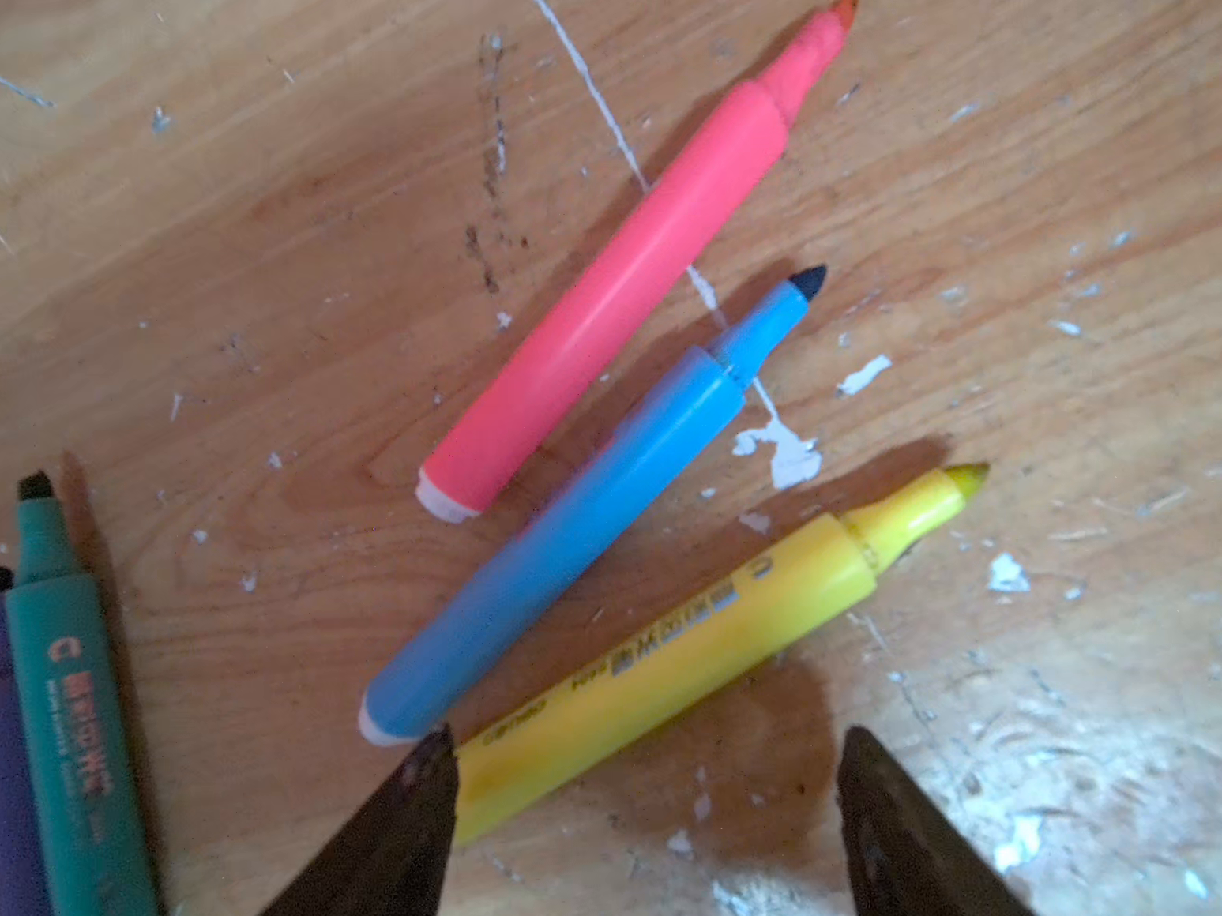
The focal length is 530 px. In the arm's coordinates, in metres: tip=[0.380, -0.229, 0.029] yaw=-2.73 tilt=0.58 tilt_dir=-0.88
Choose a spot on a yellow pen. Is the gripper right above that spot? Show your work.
Yellow pen: at (686, 656)
Spot straight below the gripper: (639, 746)
Gap right in the image ≈ 0.009 m
Gap up in the image ≈ 0.017 m
Image right, in the arm's axes = (cos(yaw), sin(yaw)) = (cos(-2.73), sin(-2.73)) = (-0.916, -0.400)
Image up, in the arm's axes = (-sin(yaw), cos(yaw)) = (0.400, -0.916)
Move = gap right · image right + gap up · image up = 0.009 · (-0.916, -0.400) + 0.017 · (0.400, -0.916) = (-0.001, -0.019) m
Target = tip + move = (0.380, -0.229) + (-0.001, -0.019) = (0.379, -0.248) m
Distance to move = √((-0.001)² + (-0.019)²) = 0.019 m
Lined up (within 0.02 m)? 0.019 < 0.02, so yes
